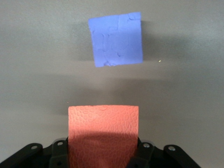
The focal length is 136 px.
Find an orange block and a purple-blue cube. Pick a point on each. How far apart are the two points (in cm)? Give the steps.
Orange block: pixel (103, 126), depth ≈ 11.3 cm
Purple-blue cube: pixel (115, 39), depth ≈ 16.5 cm
Gap across the image ≈ 9.1 cm
Depth gap = 16.5 - 11.3 = 5.2 cm
Total distance = √(gap across the image² + depth gap²) = √(9.1² + 5.2²) = 10.5 cm
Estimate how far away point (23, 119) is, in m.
0.277
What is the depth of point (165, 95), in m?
0.250
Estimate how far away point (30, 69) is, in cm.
24.1
